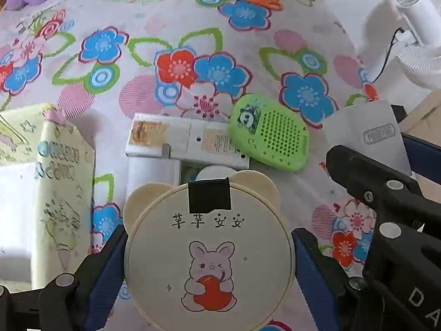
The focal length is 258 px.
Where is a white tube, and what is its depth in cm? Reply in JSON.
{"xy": [149, 172], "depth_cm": 21.9}
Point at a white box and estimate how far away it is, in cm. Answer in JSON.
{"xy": [1, 217], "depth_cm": 21.7}
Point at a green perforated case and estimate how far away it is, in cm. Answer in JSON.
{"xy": [270, 132], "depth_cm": 25.3}
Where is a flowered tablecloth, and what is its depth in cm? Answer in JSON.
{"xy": [164, 35], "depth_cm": 32.8}
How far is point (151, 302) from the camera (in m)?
0.094
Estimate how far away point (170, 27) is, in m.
0.335
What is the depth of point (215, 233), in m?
0.104
